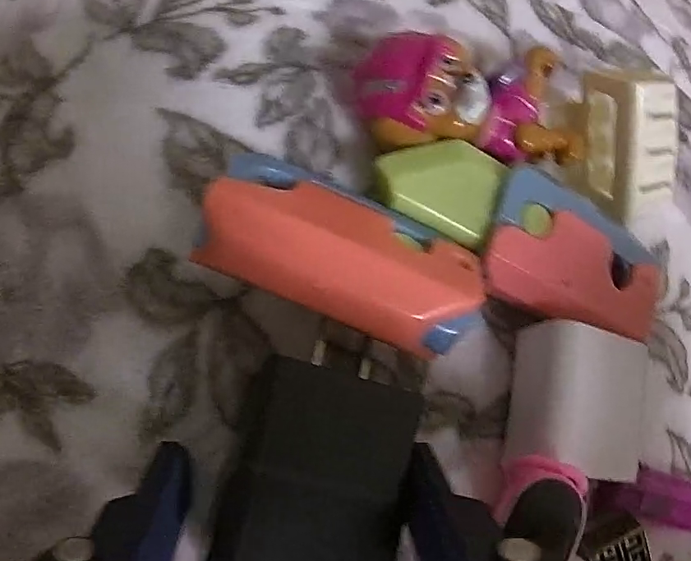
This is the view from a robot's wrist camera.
Quick sanity check: the black charger located at (x=318, y=485) more than 75 mm out from the camera? Write 1 for yes and 0 for no.

1

If I drew a straight line from the spot at pixel (x=212, y=148) to the spot at pixel (x=426, y=346), how long would it be?

85 mm or so.

whether the spot at pixel (x=426, y=346) is farther from the viewer than the spot at pixel (x=212, y=148)
Write 1 for yes and 0 for no.

0

Tell me the distance from the camera to the spot at pixel (x=381, y=333).

Depth: 119 mm.

how far away is the spot at pixel (x=352, y=471) from the camera in this shot

Somewhere near 102 mm.

